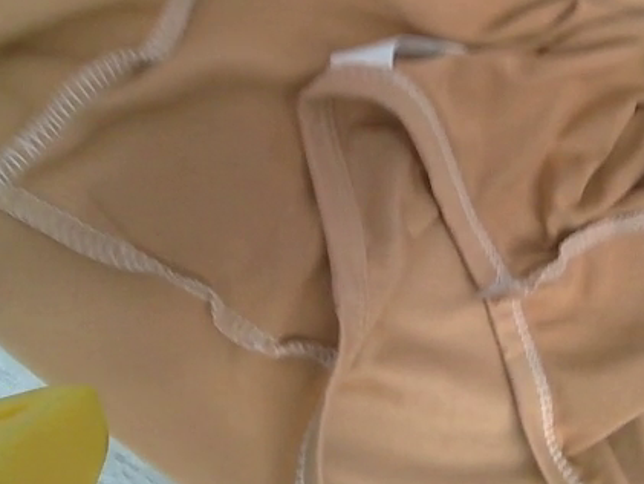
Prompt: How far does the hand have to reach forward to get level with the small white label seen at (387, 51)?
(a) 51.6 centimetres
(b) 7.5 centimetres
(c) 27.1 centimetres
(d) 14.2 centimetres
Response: (d) 14.2 centimetres

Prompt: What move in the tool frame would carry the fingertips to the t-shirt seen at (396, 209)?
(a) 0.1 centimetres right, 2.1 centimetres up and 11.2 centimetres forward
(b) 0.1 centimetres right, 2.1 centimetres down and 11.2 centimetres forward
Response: (b) 0.1 centimetres right, 2.1 centimetres down and 11.2 centimetres forward

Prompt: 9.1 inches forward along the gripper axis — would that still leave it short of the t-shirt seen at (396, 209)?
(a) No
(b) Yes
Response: (a) No

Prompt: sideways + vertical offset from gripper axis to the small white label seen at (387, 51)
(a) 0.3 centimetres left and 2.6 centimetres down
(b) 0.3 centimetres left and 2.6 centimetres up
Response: (b) 0.3 centimetres left and 2.6 centimetres up

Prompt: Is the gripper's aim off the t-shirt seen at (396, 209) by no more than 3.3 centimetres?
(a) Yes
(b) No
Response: (a) Yes

